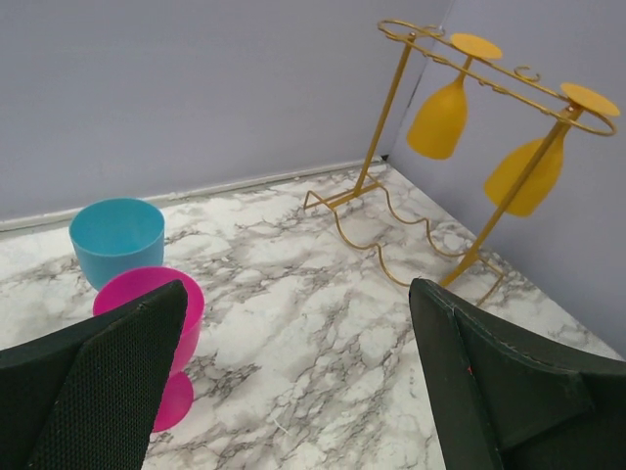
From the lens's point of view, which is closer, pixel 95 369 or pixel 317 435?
pixel 95 369

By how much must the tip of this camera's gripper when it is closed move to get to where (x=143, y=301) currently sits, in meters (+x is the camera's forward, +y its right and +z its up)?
(-0.034, -0.045, 0.000)

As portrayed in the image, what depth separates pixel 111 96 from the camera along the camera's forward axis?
1.694ft

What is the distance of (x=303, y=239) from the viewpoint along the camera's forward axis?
0.665m

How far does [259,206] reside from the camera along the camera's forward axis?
27.70 inches

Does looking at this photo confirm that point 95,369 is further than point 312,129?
No

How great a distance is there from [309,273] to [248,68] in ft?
1.118

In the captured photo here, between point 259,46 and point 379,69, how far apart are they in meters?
0.286

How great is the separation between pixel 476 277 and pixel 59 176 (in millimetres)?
705

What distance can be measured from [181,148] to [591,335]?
77.8 centimetres

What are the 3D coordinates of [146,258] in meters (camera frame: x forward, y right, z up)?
(0.356, -0.159, -0.017)

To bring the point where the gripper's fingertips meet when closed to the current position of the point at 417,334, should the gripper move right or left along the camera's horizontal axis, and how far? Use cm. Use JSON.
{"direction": "right", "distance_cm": 4.4}

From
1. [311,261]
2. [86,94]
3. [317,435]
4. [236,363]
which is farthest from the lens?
[311,261]

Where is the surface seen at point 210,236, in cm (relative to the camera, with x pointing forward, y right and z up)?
(61.6, -17.0, 0.6)

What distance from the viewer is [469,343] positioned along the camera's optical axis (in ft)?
0.310

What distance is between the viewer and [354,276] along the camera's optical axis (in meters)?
0.630

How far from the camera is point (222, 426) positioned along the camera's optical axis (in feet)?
1.347

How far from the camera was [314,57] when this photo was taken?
2.192ft

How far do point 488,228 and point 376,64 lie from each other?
414 mm

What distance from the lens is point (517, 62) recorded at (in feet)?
2.329

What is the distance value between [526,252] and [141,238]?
722 mm

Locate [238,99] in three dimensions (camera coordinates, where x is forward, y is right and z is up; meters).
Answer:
(0.635, -0.130, 0.234)

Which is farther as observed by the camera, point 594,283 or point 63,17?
point 594,283

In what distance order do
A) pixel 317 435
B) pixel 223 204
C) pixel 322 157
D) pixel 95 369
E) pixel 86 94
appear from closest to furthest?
1. pixel 95 369
2. pixel 317 435
3. pixel 86 94
4. pixel 223 204
5. pixel 322 157

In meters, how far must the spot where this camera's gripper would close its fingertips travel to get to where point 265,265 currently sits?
0.455

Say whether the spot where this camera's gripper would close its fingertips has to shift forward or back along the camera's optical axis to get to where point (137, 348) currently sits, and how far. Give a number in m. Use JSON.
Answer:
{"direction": "back", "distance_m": 0.042}

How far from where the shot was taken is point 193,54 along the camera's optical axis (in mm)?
543
